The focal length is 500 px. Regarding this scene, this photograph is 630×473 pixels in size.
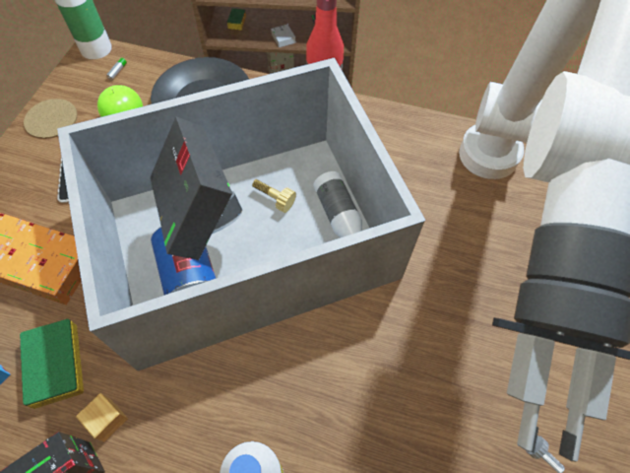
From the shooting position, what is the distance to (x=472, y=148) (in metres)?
0.832

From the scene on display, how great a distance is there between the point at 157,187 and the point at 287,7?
1414 millimetres

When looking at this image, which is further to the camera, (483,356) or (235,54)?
(235,54)

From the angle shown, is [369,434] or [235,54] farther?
[235,54]

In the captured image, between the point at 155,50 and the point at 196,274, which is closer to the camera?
the point at 196,274

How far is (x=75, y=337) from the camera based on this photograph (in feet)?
2.262

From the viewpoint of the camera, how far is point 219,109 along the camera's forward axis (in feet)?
2.386

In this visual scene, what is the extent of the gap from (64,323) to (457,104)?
188.9cm

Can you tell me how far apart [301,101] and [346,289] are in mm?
301

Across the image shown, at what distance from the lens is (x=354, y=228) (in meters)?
0.745

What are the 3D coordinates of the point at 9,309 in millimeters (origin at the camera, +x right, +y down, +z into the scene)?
(-443, 106, 722)

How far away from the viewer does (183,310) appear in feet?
1.881

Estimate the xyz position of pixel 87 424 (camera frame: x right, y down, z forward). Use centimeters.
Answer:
(-28.0, 23.0, 61.0)

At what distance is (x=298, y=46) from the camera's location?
2011mm

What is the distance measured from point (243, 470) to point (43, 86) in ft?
2.681

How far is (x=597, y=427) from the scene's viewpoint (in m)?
0.651

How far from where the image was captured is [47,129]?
883 millimetres
